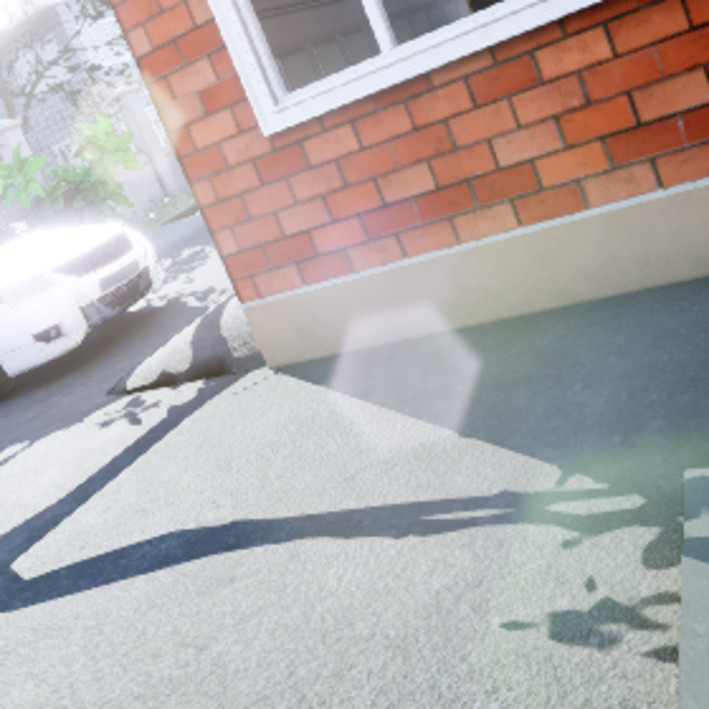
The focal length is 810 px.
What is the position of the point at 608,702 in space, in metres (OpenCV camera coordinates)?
(0.42, 0.58, 1.57)

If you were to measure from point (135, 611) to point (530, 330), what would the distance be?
1745 mm

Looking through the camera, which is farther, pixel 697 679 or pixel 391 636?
pixel 391 636

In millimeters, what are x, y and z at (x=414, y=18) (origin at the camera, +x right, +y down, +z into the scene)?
(484, -2787, 6478)

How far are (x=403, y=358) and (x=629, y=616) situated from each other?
1797mm

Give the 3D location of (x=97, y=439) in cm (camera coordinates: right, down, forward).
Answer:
(-128, 40, 395)

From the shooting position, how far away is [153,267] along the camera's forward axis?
243 inches

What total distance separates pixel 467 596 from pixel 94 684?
971 mm

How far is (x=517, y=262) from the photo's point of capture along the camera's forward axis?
10.8ft

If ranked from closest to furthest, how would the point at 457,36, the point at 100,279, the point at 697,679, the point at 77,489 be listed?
the point at 697,679 < the point at 457,36 < the point at 77,489 < the point at 100,279

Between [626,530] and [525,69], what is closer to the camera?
[626,530]

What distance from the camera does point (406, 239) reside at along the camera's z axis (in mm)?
3410

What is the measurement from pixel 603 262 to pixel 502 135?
607 millimetres

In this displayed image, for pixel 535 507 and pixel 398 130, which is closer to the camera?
pixel 535 507

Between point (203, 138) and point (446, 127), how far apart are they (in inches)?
43.8

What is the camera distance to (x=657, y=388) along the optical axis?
2486 mm

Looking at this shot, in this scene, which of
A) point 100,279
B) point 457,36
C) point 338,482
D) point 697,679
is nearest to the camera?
point 697,679

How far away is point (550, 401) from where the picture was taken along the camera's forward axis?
2.64 metres

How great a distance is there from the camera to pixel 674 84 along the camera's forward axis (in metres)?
2.81

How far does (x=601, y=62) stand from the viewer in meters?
2.85

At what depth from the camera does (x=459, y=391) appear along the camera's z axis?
295cm

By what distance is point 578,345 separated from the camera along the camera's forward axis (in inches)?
116

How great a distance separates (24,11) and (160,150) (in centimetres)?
992
